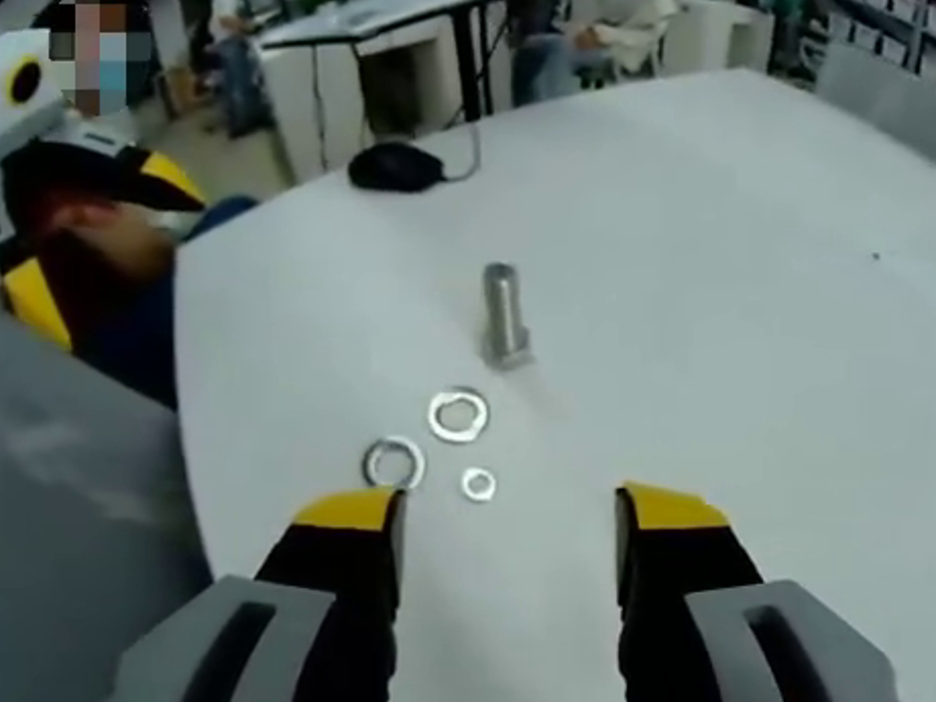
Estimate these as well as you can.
Query: need width of the shiny steel washer @ (458, 395)
Measure in millimeters. Number only.
Result: 36
Query: The apparently small washer @ (393, 444) is how far from the shiny steel washer @ (458, 395), in millimeters? Number only.
Result: 49
